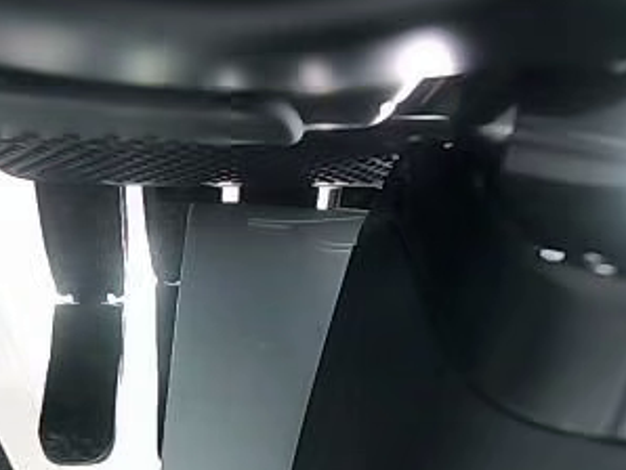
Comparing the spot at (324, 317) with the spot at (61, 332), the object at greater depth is the spot at (61, 332).
